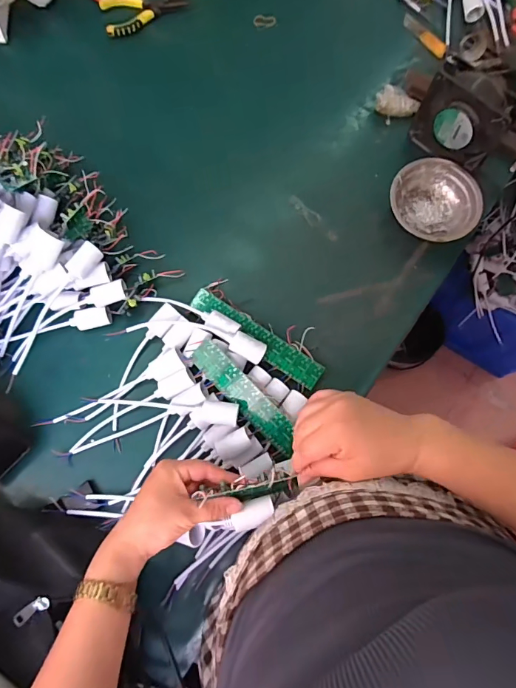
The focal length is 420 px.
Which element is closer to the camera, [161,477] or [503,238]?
[161,477]

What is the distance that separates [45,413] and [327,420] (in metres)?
0.377

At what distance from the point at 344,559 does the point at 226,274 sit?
423mm

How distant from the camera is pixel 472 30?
28.70 inches

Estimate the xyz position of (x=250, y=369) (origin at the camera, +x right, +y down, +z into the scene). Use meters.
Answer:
(-0.010, 0.034, 0.550)

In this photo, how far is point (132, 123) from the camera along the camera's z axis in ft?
2.433

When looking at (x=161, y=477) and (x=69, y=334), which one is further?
(x=69, y=334)

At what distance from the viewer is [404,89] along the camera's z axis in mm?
670

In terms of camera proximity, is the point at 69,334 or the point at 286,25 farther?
the point at 286,25

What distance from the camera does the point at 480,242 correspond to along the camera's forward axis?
100.9cm

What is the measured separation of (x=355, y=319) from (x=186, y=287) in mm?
245

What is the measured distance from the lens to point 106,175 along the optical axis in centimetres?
68.5

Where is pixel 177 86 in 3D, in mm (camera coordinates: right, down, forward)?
(-144, -461, 747)

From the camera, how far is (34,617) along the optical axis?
41.1 cm

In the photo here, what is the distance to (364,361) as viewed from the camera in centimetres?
58.3

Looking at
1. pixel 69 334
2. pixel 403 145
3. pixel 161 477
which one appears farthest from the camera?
pixel 403 145

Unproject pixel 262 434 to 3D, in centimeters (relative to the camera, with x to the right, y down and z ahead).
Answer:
(0.5, 11.5, 52.6)

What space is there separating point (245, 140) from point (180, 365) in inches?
17.85

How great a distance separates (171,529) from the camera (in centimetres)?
38.4

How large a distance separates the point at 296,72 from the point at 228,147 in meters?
0.186

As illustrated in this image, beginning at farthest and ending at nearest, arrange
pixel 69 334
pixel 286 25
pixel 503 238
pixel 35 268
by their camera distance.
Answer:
1. pixel 503 238
2. pixel 286 25
3. pixel 69 334
4. pixel 35 268

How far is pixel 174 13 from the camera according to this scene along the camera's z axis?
726 mm

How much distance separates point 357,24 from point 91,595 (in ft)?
3.057
